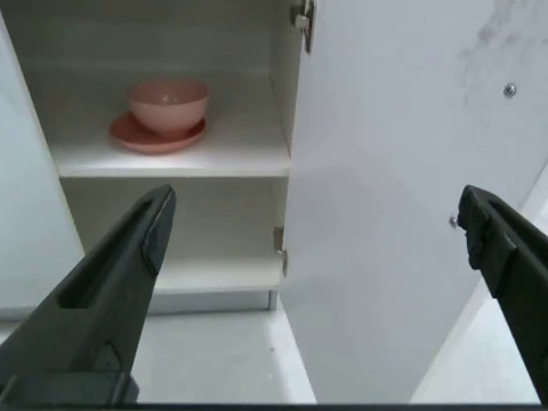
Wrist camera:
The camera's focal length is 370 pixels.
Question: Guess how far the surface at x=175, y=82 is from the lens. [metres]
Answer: The depth is 0.705 m.

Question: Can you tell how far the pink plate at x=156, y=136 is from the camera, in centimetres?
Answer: Somewhere near 63.8 cm.

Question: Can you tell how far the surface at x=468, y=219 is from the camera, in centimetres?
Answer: It's about 11.7 cm away.

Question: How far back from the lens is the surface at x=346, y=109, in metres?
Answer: I'd say 0.402 m.

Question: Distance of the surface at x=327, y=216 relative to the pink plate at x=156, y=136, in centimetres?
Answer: ~33.2 cm

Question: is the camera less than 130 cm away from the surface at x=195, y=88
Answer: yes

